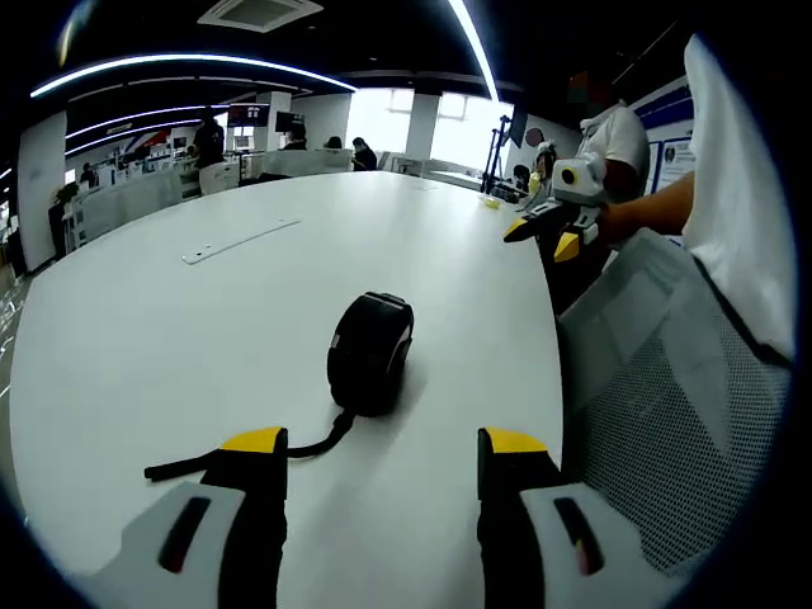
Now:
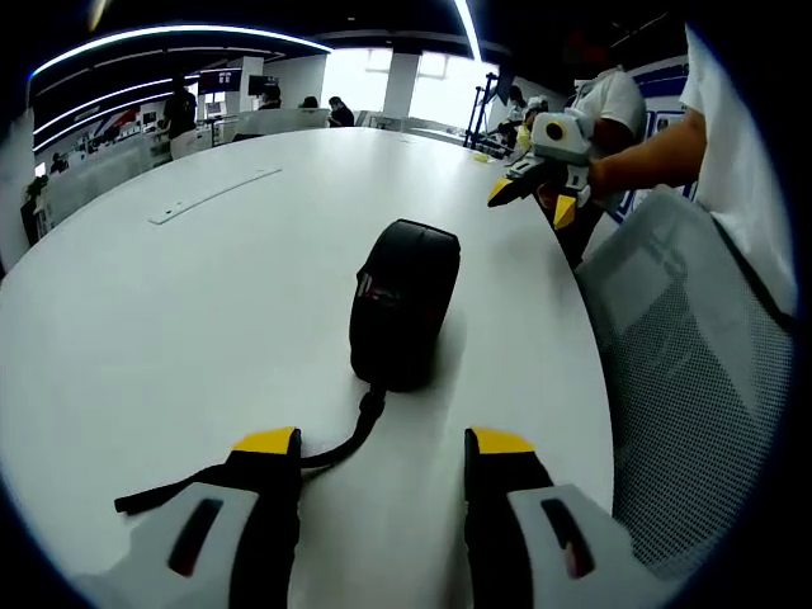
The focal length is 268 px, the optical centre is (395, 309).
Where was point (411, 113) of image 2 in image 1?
[432, 155]
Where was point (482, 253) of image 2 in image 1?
[465, 306]
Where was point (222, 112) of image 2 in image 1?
[250, 146]
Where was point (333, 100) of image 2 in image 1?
[356, 141]
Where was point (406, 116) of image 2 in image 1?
[427, 157]
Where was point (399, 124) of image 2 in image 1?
[420, 166]
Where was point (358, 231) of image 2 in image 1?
[357, 287]
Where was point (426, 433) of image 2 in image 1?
[381, 447]
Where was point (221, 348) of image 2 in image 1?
[241, 373]
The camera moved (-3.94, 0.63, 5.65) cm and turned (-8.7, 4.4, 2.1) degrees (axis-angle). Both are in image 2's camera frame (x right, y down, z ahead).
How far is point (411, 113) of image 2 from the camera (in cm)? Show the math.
In image 1: (432, 155)
Lens distortion: too large to triangulate
Depth ~ 451.1 cm
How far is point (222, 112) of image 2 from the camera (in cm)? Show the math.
In image 1: (250, 146)
Lens distortion: too large to triangulate
Depth ~ 215.7 cm
